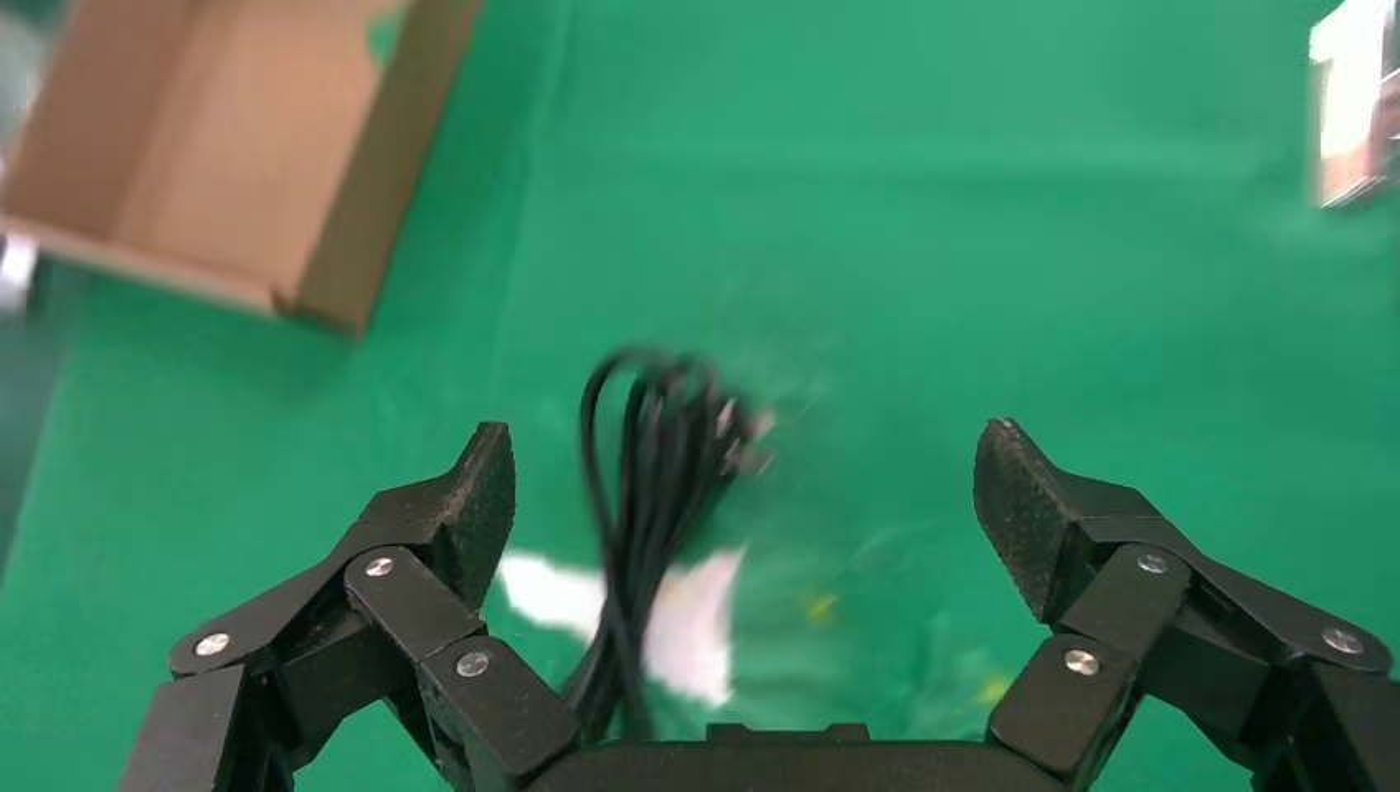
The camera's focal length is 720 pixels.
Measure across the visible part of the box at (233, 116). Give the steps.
True span ≈ 17.8 cm
Edges: (53, 59), (416, 175)
Apparent span = √((416 − 53)² + (175 − 59)²) = 381 px
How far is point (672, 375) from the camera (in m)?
0.304
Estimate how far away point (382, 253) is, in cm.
34.4
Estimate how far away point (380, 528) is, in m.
0.115
